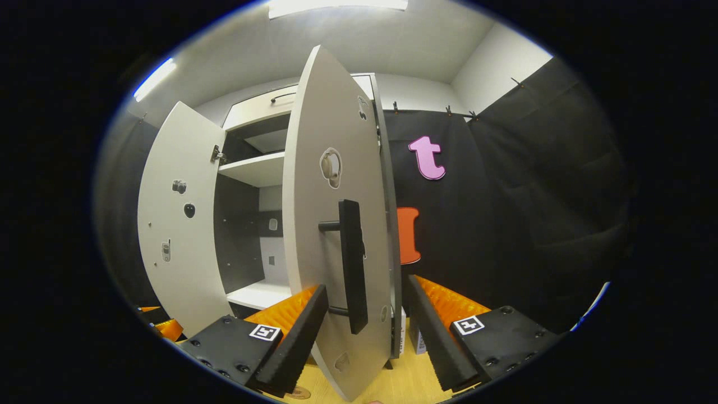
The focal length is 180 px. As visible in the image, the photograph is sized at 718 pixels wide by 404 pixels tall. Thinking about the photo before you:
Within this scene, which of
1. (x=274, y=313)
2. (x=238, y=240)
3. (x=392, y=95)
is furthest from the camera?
(x=392, y=95)

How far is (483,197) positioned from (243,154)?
1.174 m

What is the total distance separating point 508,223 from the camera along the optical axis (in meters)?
0.708

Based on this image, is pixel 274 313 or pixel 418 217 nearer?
pixel 274 313

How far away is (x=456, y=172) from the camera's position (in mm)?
879

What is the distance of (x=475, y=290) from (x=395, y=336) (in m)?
0.720

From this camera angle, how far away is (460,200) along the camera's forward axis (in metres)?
0.849

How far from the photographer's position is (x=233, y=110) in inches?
17.24

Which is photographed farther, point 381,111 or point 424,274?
point 424,274

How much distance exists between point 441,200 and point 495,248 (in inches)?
18.33

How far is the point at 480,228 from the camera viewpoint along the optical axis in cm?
80.6

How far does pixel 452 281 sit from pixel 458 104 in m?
1.674

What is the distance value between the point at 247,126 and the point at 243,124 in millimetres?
18

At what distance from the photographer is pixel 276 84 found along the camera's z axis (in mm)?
1315

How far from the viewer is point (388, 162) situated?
1.217 feet

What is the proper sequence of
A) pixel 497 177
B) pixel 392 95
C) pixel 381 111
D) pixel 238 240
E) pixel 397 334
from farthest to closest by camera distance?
pixel 392 95, pixel 497 177, pixel 238 240, pixel 381 111, pixel 397 334

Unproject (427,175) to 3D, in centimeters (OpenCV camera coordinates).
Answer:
(35.4, -18.1, 88.5)

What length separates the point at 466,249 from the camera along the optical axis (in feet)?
2.612

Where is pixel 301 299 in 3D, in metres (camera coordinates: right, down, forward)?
(-0.044, 0.080, 0.114)

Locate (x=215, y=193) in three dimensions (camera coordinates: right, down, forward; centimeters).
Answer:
(-44.1, -4.3, 41.7)

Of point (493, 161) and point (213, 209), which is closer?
point (213, 209)

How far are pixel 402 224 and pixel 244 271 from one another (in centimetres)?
72.3

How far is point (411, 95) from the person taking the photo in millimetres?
1254
